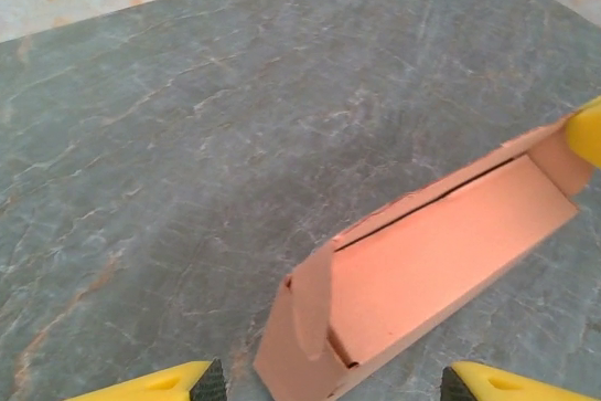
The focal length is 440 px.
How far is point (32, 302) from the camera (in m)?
0.25
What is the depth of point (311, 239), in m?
0.30
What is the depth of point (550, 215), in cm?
19.8
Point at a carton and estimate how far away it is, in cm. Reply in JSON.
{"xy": [401, 270], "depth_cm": 16.4}
